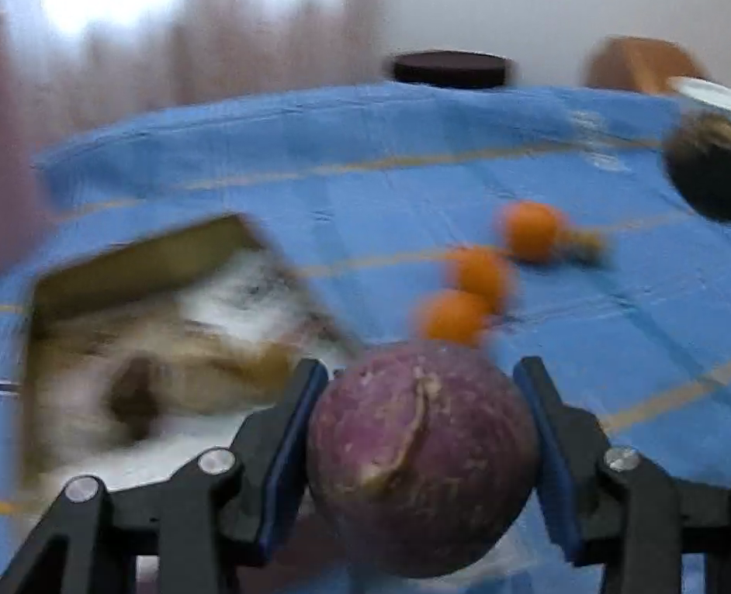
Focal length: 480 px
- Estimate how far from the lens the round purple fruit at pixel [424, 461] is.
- 76 mm, roughly.
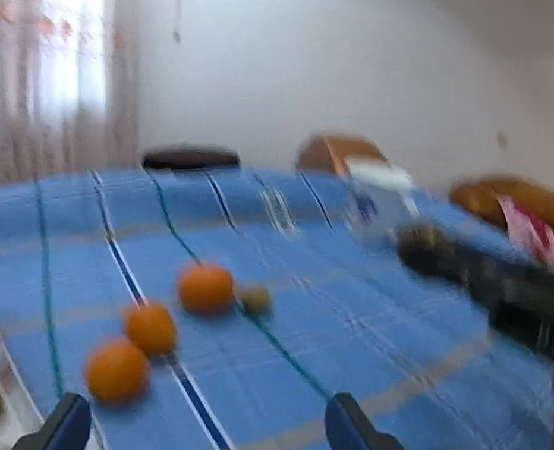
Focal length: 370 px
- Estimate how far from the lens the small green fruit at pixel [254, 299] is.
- 290 mm, roughly.
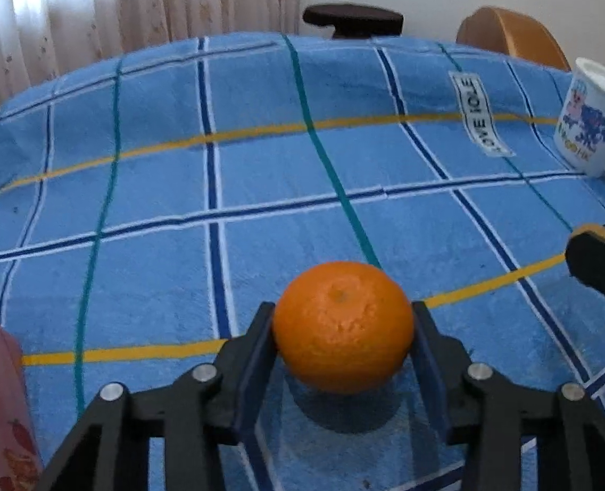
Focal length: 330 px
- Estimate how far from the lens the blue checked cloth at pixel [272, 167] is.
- 211 mm, roughly.
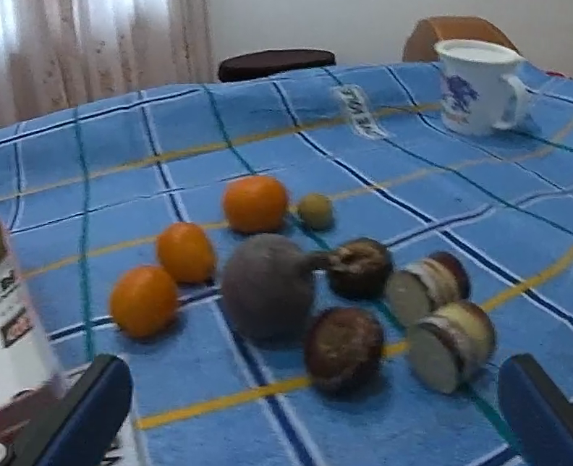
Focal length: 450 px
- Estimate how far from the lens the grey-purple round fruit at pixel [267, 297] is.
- 198 mm, roughly.
